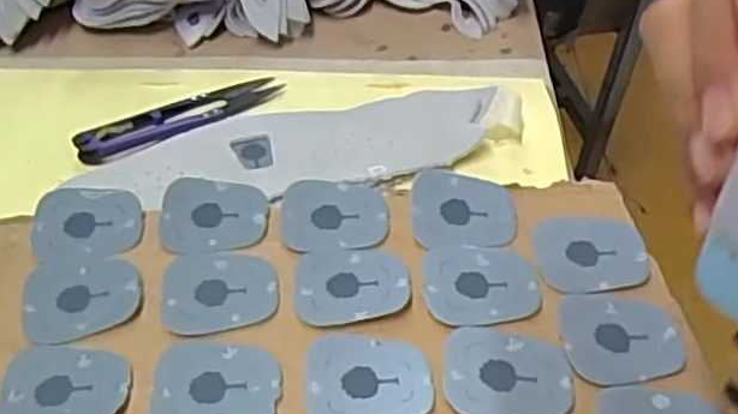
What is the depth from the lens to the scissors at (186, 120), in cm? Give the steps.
Opposite edges: (77, 153), (283, 84)
Actual size parallel to the image plane ≈ 10.3 cm
Apparent size = sqrt((283 - 77)^2 + (153 - 84)^2) = 217 px
Focal length ≈ 770 px
Depth = focal length * actual size / apparent size = 770 * 10.3 / 217 = 36.5 cm
